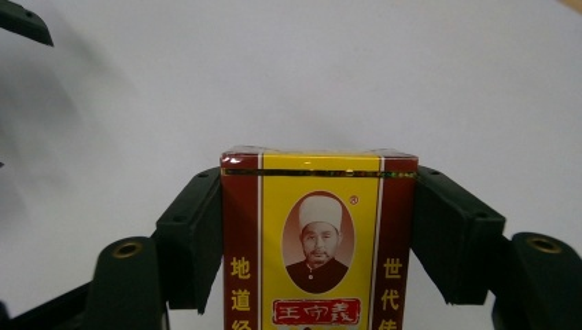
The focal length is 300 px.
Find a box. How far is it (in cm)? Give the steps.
Location: (317, 204)
Endpoints: (224, 238), (409, 238)
Size in the image = 409 - 224 = 185 px
True size ~ 5.6 cm
Distance from the camera = focal length * true size / size in the image = 300 * 5.6 / 185 = 9.1 cm
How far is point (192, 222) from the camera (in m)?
0.067
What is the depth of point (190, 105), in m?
0.231
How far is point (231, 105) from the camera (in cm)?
23.1
